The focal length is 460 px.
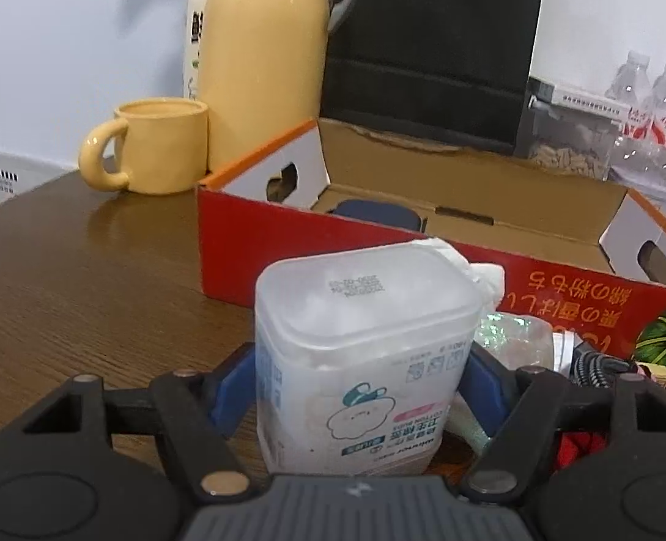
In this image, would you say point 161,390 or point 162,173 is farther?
point 162,173

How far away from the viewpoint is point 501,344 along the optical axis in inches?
6.66

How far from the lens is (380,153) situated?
0.43 metres

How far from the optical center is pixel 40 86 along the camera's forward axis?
0.82 metres

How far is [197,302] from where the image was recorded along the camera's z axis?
0.27 meters

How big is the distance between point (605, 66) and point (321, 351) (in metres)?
0.65

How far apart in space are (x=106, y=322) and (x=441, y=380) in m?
0.20

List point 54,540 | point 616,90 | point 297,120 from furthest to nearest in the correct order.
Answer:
point 616,90, point 297,120, point 54,540

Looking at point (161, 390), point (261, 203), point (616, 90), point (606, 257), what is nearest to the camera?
point (161, 390)

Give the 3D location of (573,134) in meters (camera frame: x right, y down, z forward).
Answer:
(0.280, -0.155, 0.462)

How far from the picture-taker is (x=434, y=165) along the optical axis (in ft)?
1.38

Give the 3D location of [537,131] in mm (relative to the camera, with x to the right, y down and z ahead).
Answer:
(241, -163, 484)

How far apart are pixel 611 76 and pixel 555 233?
1.027 feet

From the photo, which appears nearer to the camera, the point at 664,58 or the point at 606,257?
the point at 606,257

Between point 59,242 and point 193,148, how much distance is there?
0.526ft

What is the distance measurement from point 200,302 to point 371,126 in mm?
369

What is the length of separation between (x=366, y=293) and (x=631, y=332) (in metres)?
0.18

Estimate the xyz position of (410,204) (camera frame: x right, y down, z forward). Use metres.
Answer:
(0.076, -0.065, 0.444)

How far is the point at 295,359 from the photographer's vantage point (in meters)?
0.10

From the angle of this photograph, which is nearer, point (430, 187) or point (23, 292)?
point (23, 292)

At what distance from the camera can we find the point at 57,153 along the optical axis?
2.898ft

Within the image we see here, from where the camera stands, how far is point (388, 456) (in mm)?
130

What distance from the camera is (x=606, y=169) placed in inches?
18.76
